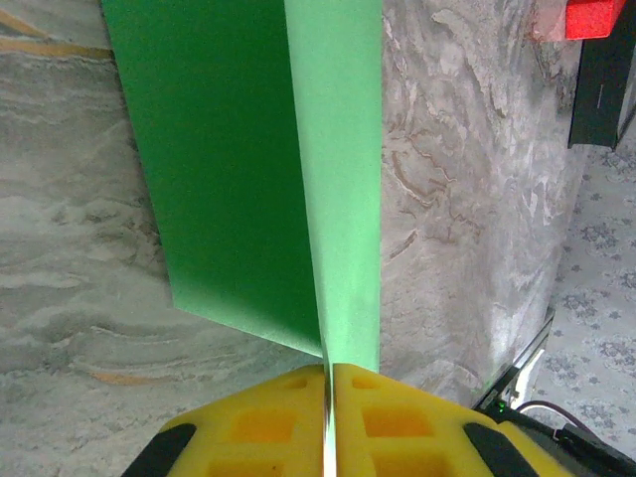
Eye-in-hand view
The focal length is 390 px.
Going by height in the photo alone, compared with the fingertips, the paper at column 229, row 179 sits higher.
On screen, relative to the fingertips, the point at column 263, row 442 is lower.
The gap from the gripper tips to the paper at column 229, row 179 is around 5.3 cm.
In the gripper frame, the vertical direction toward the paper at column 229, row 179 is up.
